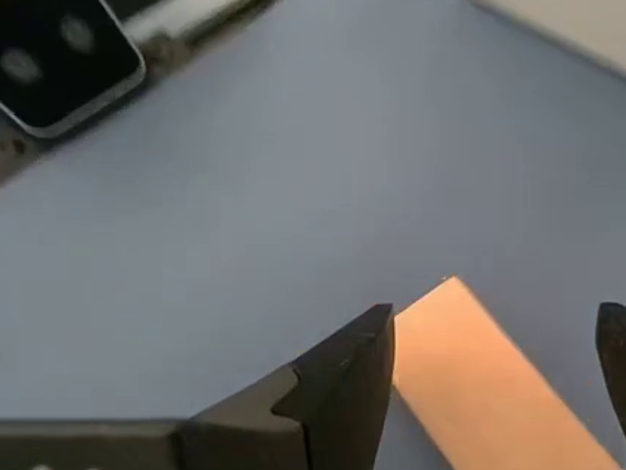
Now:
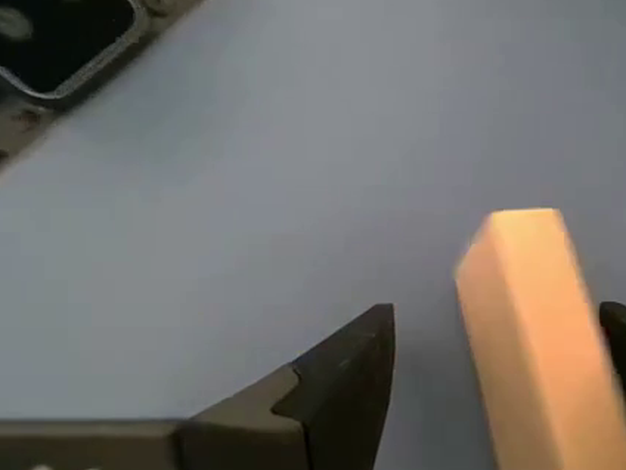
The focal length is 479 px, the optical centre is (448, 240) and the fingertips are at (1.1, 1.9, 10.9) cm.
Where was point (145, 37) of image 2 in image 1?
[143, 83]
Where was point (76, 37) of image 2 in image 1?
[79, 81]
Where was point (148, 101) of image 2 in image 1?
[140, 143]
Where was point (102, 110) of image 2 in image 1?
[94, 144]
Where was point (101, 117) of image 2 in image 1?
[92, 150]
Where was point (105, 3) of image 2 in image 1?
[112, 53]
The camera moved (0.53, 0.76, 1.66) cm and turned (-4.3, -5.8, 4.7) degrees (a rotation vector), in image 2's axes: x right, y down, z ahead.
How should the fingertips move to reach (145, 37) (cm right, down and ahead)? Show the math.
In image 1: (143, 83)
Lens distortion: small
With the camera's turn undone = (143, 83) rotated by (4.3, 5.8, -4.7) degrees = (188, 76)
Parallax in x = 188 − 145 = 43 px
Pixels from centre = 188 − 448 = -260 px
Depth = (focal length × move right − pixels from centre × move ahead) / parallax = (479 × 0.53 − (-260) × 1.66) / 43 = (253.87 − (-431.6)) / 43 = 685.47 / 43 = 15.9 cm
Right of the camera = (x − centre x) × depth / focal length = (145 − 448) × 15.9 / 479 = -10.1 cm
Down from the camera = (y − centre y) × depth / focal length = (37 − 240) × 15.9 / 479 = -6.7 cm
From the fingertips = (right, down, depth) − fingertips = (-10.1, -6.7, 15.9) − (1.1, 1.9, 10.9) = (-11.2, -8.6, 5.0) cm
Would the fingertips close on that exact spot? no
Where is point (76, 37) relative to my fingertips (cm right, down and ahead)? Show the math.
In image 1: (79, 81)
Lens distortion: small
With the camera's turn undone = (79, 81) rotated by (4.3, 5.8, -4.7) degrees = (131, 81)
Parallax in x = 131 − 76 = 55 px
Pixels from centre = 131 − 448 = -317 px
Depth = (focal length × move right − pixels from centre × move ahead) / parallax = (479 × 0.53 − (-317) × 1.66) / 55 = (253.87 − (-526.22)) / 55 = 780.09 / 55 = 14.2 cm
Right of the camera ≈ -11.2 cm
Down from the camera ≈ -6.1 cm
From the fingertips = (right, down, depth) − fingertips = (-11.2, -6.1, 14.2) − (1.1, 1.9, 10.9) = (-12.3, -8.0, 3.3) cm
Would the fingertips close on that exact spot? no
